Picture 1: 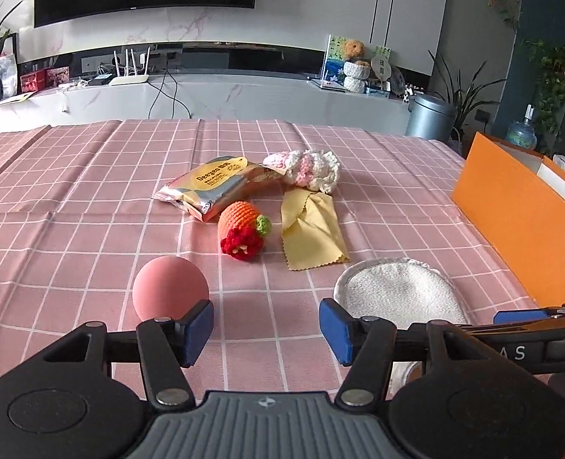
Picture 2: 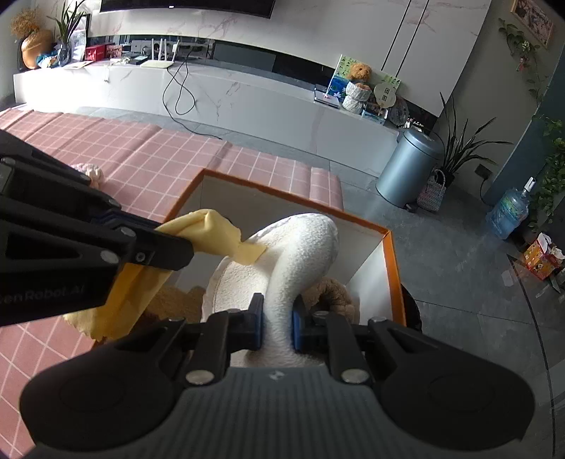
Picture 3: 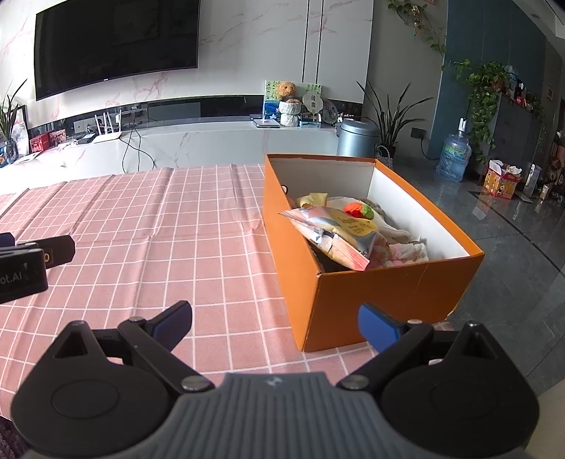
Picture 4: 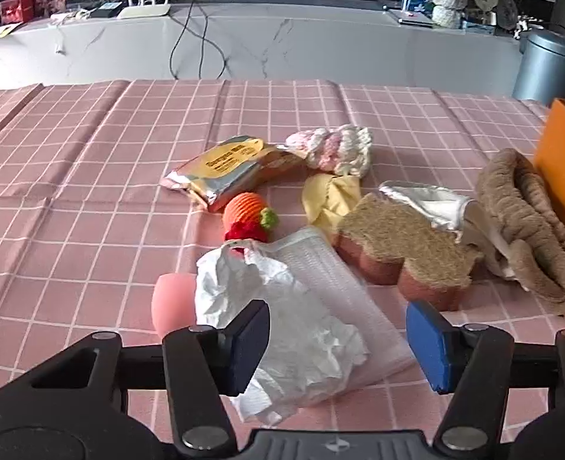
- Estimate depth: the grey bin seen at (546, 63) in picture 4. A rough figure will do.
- 1317 millimetres
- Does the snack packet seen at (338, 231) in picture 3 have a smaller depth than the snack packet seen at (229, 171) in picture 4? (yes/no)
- Yes
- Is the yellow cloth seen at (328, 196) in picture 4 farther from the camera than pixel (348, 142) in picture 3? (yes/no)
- No
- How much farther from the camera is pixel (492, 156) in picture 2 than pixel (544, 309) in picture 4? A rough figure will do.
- 1106 millimetres
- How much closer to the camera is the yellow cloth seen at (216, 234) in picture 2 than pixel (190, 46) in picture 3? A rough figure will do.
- 1142 millimetres
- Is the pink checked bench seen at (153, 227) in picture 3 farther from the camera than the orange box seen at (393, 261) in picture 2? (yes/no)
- Yes
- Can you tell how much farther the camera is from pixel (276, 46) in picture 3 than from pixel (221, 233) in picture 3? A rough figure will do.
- 1044 millimetres
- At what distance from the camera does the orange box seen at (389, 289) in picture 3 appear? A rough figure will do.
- 234 millimetres
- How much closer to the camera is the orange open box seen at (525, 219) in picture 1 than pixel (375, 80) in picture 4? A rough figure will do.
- 1300 millimetres
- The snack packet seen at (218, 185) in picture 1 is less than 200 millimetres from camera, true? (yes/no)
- No
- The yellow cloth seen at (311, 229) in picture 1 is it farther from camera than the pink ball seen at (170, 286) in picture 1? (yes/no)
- Yes
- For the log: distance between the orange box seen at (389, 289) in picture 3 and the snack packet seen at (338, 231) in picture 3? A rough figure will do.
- 75 millimetres
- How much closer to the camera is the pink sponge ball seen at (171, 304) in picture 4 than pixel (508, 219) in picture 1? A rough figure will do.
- 44 millimetres
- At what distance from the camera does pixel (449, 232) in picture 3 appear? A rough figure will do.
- 308 millimetres
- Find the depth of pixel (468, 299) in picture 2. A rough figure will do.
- 1018 millimetres
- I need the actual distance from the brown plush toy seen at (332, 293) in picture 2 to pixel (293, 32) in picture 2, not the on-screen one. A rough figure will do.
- 1523 millimetres
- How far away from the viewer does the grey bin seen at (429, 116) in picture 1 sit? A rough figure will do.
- 1401 millimetres
